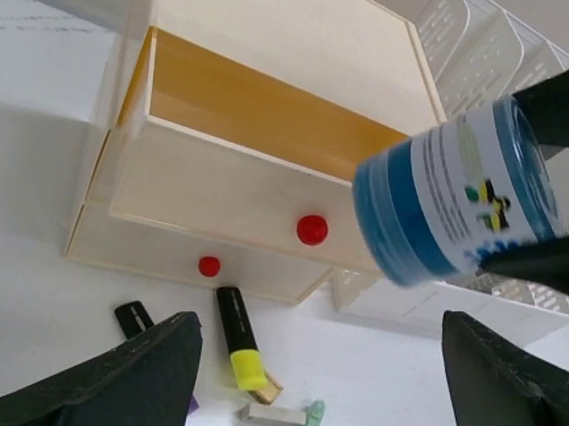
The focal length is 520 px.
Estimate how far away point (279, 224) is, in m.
0.309
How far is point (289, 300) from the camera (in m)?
0.534
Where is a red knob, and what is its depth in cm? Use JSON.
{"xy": [312, 228], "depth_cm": 30.5}
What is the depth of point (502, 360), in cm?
10.2
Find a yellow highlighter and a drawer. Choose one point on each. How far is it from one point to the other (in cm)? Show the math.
Yellow highlighter: at (247, 363), depth ≈ 44.3 cm
Drawer: at (106, 242), depth ≈ 41.5 cm
Difference across the image ≈ 15.0 cm
Depth difference = 44.3 - 41.5 = 2.8 cm
Total distance = √(difference across the image² + depth difference²) = √(15.0² + 2.8²) = 15.3 cm
